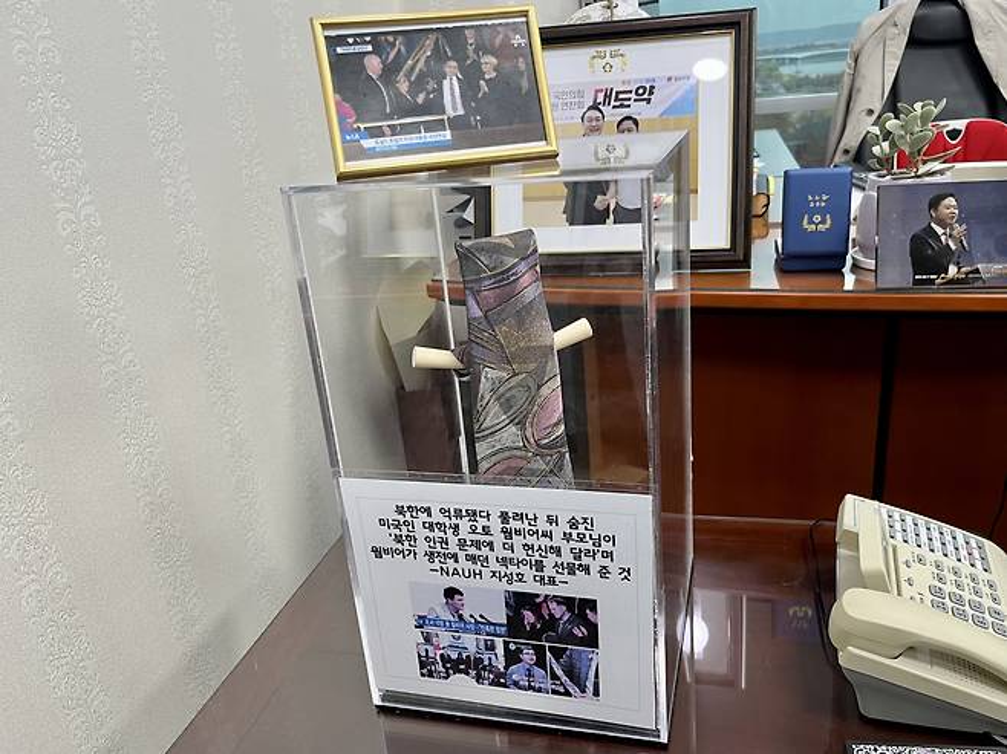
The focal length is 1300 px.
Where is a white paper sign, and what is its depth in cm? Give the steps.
Location: (508, 595)
Endpoints: (352, 549), (652, 638)
Size in the image = √((652 - 352)² + (638 - 549)²) = 313 px
Real size ≈ 29.5 cm
Depth = focal length × real size / size in the image = 1300 × 29.5 / 313 = 122.5 cm
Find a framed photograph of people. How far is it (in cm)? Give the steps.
Location: (645, 107)
Endpoints: (608, 248), (669, 19)
Size in the image = √((669 - 608)² + (248 - 19)²) = 237 px
Real size ≈ 28.6 cm
Depth = focal length × real size / size in the image = 1300 × 28.6 / 237 = 156.9 cm
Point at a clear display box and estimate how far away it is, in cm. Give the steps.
Location: (513, 427)
Endpoints: (490, 170), (536, 721)
Size in the image = √((536 - 490)² + (721 - 170)²) = 553 px
Real size ≈ 52.0 cm
Depth = focal length × real size / size in the image = 1300 × 52.0 / 553 = 122.2 cm
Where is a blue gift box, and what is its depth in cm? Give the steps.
Location: (814, 219)
Endpoints: (807, 269), (822, 169)
Size in the image = √((822 - 807)² + (269 - 169)²) = 101 px
Real size ≈ 12.3 cm
Depth = focal length × real size / size in the image = 1300 × 12.3 / 101 = 158.3 cm
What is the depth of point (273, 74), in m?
1.695
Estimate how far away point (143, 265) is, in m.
1.426
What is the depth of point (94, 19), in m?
1.347
